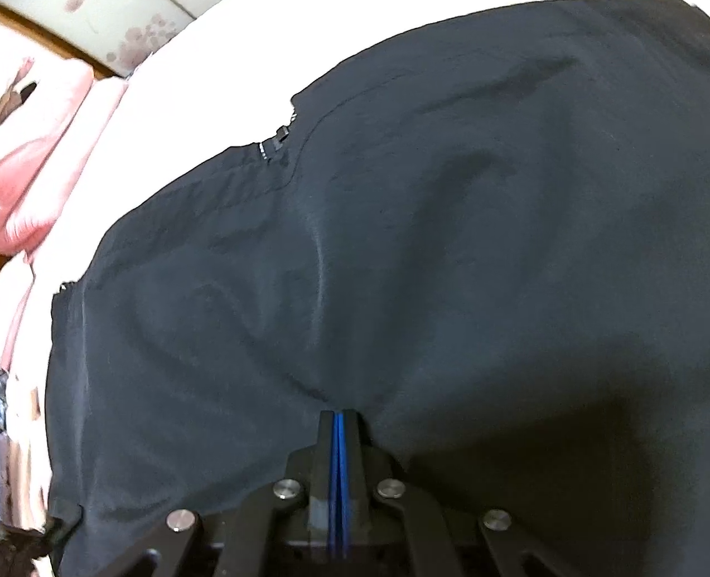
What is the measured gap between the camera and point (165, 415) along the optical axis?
141mm

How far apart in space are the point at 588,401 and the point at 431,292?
0.061 metres

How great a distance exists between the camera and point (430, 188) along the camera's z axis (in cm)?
11.3

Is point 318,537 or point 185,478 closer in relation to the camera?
point 318,537

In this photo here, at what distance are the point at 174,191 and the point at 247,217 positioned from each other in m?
0.063

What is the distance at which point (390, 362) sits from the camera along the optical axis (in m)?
0.111

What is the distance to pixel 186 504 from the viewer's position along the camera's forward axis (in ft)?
0.409

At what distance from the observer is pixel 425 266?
11.1cm

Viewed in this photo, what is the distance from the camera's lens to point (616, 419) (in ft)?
0.239

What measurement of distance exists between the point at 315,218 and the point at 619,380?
12.4cm

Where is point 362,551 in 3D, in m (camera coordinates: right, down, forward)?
(0.002, 0.057, 0.058)

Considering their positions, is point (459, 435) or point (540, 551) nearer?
point (540, 551)

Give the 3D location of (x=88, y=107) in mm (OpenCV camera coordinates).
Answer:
(-833, -625, 732)

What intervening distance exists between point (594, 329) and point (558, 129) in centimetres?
7.0

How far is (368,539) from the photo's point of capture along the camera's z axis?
0.197 feet

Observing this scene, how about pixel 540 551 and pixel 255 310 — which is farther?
pixel 255 310

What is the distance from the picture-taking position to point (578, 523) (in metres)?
0.070

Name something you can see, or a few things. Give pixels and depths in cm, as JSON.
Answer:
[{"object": "black garment", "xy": [395, 227], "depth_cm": 11.6}]
